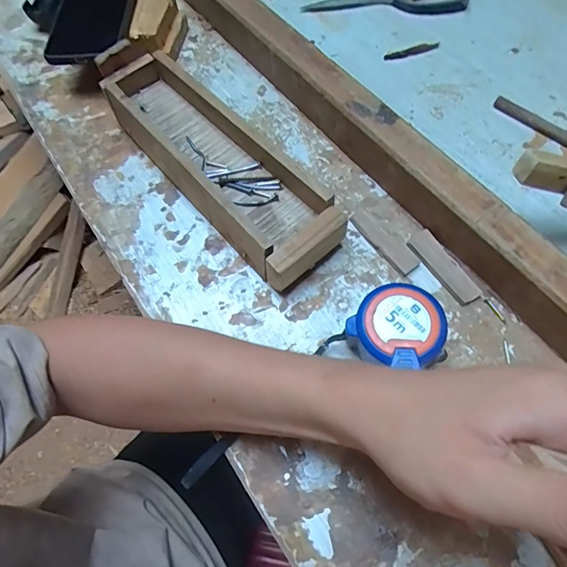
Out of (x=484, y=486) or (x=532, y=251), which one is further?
(x=532, y=251)

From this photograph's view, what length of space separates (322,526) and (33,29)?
0.666 meters

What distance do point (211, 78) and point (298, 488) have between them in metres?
0.417

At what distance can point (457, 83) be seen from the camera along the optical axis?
0.452m

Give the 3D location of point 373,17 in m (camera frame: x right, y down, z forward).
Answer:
(0.109, -0.321, 0.518)

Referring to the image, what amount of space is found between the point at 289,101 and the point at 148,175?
0.165m

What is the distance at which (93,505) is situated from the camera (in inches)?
16.40

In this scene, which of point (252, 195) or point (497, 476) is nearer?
point (497, 476)

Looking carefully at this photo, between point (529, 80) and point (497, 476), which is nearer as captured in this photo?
point (497, 476)

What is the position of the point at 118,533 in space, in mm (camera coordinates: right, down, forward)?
(-153, 233, 399)

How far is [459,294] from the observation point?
332 mm

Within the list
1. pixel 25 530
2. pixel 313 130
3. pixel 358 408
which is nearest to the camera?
pixel 358 408

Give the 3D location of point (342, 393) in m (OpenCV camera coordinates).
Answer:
(0.029, 0.054, 0.211)

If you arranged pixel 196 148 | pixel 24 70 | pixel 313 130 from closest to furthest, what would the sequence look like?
1. pixel 196 148
2. pixel 313 130
3. pixel 24 70

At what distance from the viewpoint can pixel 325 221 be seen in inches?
12.79

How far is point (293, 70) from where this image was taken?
41.2 centimetres

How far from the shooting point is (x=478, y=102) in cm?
43.5

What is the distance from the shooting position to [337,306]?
338 millimetres

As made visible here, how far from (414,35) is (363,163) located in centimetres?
21.7

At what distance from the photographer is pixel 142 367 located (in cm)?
26.0

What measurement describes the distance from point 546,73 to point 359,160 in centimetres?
24.4

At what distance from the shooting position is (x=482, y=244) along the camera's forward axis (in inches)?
12.51

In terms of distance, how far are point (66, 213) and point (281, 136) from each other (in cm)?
110.4
